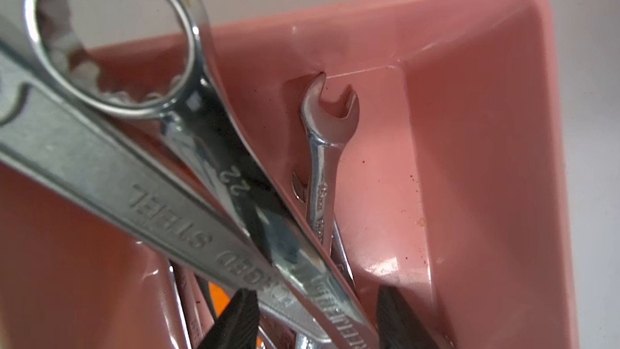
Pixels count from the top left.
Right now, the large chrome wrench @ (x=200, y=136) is 62 mm from the gripper tips.
